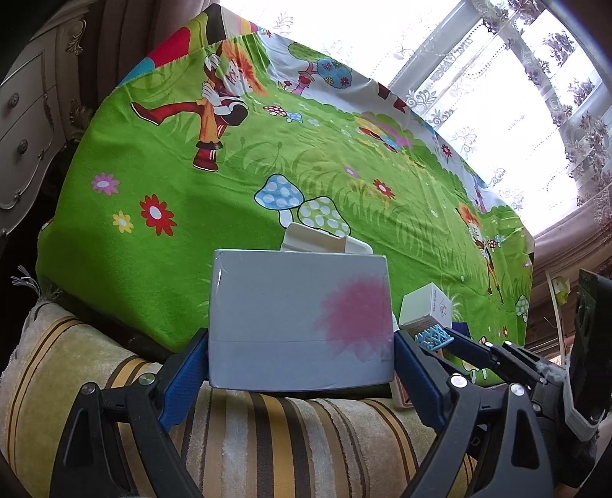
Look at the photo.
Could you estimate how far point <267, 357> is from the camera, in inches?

3.7 in

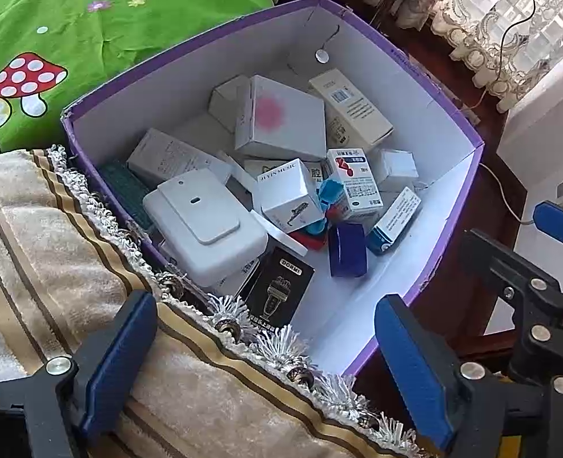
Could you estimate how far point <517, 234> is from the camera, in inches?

44.7 in

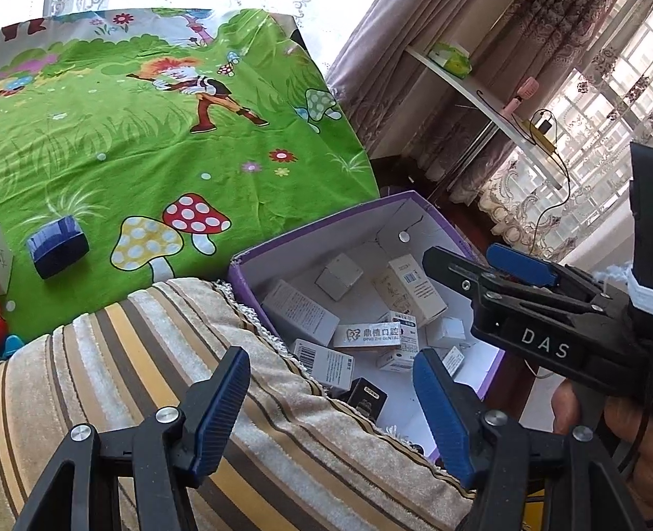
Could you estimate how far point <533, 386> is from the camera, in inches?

44.2 in

